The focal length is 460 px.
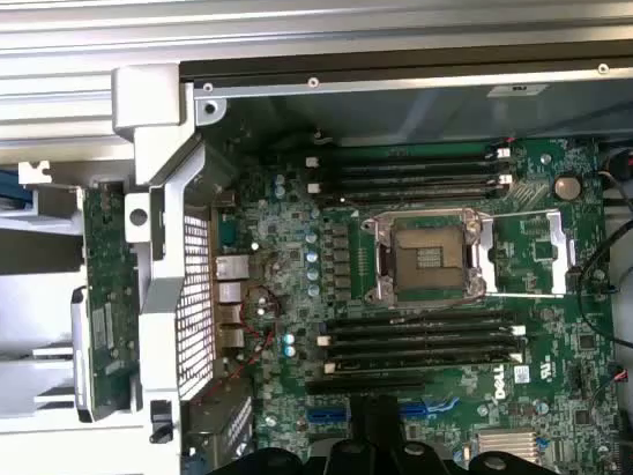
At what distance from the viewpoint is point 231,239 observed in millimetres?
357

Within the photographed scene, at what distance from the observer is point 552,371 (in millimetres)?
349

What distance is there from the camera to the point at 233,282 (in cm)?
33.5

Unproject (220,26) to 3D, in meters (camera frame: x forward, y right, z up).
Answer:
(0.393, -0.083, 0.183)

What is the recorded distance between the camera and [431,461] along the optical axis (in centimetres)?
9.9

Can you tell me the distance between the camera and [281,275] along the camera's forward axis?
1.182 feet

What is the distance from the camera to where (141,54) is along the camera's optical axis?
39.4cm

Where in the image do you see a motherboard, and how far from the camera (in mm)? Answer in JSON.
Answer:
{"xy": [541, 236], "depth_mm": 354}

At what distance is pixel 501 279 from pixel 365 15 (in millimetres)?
250

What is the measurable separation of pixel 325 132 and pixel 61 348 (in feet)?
0.86

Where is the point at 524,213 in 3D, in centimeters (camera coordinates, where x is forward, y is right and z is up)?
(35.2, 16.5, 1.9)

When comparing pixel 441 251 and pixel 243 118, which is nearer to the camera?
pixel 243 118

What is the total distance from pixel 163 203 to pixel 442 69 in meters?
0.15

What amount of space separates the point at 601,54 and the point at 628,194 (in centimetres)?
20.8

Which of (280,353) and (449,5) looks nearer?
(280,353)

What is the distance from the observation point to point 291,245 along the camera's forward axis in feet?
1.19

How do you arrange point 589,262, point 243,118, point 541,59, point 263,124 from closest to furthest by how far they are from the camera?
1. point 541,59
2. point 243,118
3. point 263,124
4. point 589,262

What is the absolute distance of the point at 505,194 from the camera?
35.2 centimetres
